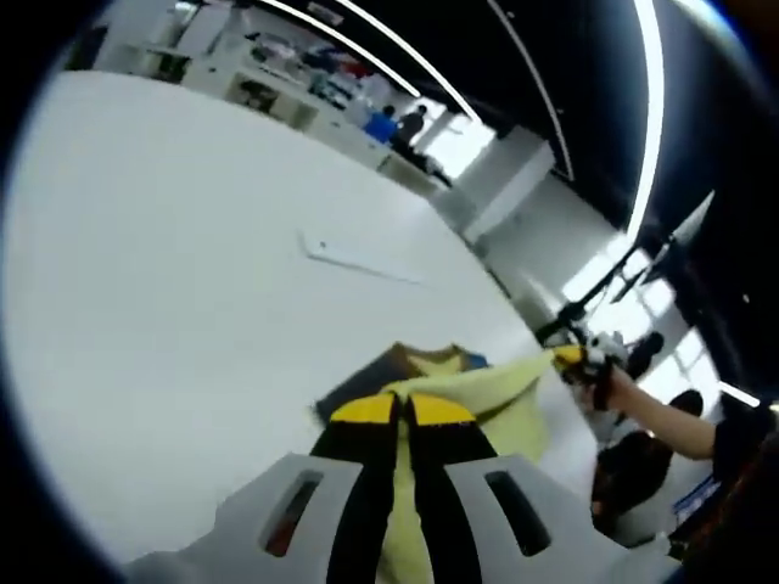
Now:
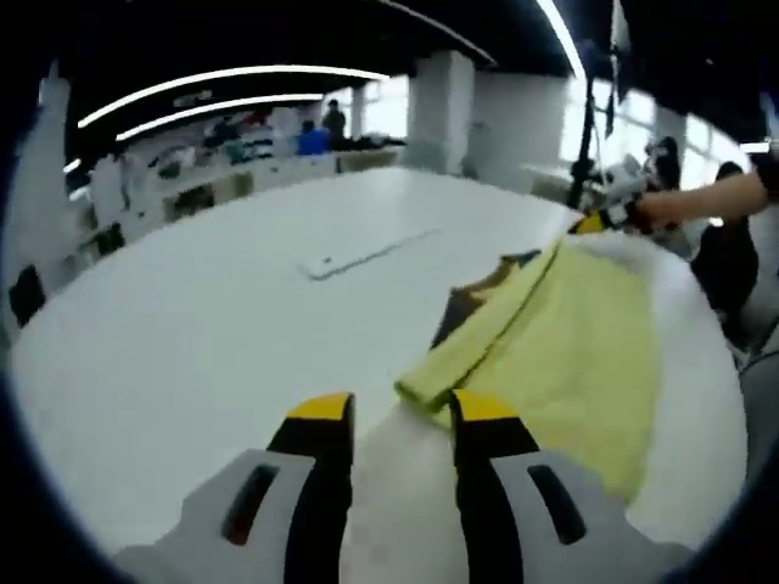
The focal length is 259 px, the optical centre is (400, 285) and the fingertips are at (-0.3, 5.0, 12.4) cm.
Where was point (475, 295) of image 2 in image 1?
[412, 359]
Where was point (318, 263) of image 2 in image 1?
[315, 242]
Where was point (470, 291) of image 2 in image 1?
[409, 353]
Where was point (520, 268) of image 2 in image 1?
[463, 364]
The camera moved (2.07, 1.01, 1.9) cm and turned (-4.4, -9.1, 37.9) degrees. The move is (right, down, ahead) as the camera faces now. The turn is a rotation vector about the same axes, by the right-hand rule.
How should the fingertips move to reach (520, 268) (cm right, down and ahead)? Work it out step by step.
Match in image 1: (463, 364)
Lens distortion: too large to triangulate
Estimated depth ≈ 28.1 cm
Right of the camera ≈ 14.1 cm
Down from the camera ≈ -2.0 cm
Offset = (right, down, depth) - fingertips = (14.1, -2.0, 28.1) - (-0.3, 5.0, 12.4) = (14.4, -7.0, 15.7) cm
Would the fingertips close on that exact spot? no
